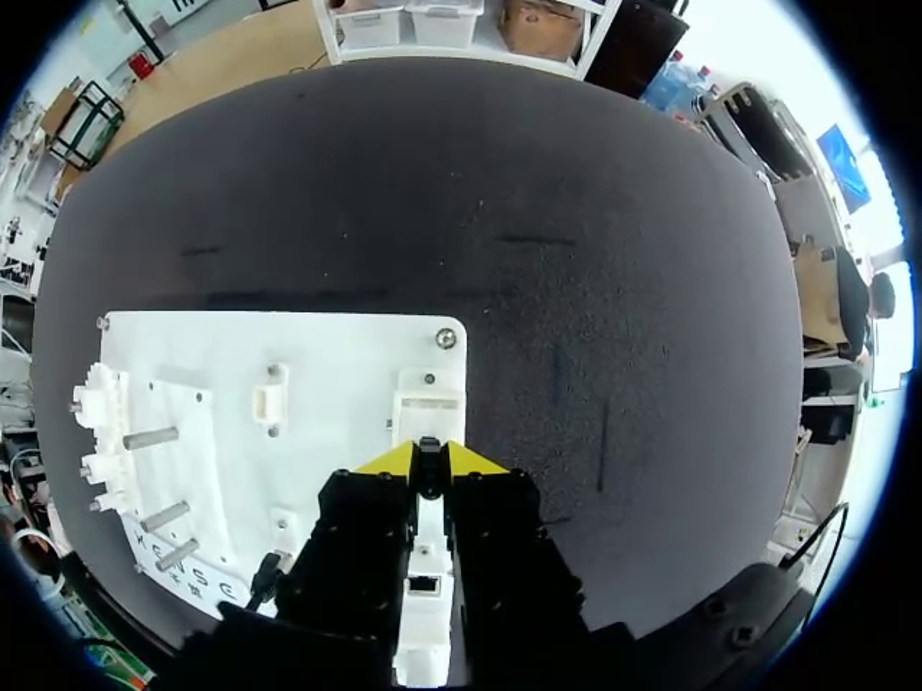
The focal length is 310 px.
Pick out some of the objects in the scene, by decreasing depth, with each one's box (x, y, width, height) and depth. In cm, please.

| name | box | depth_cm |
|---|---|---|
| white plastic connector | [252, 364, 38, 66] | 12.3 |
| white task board | [99, 312, 368, 304] | 12.3 |

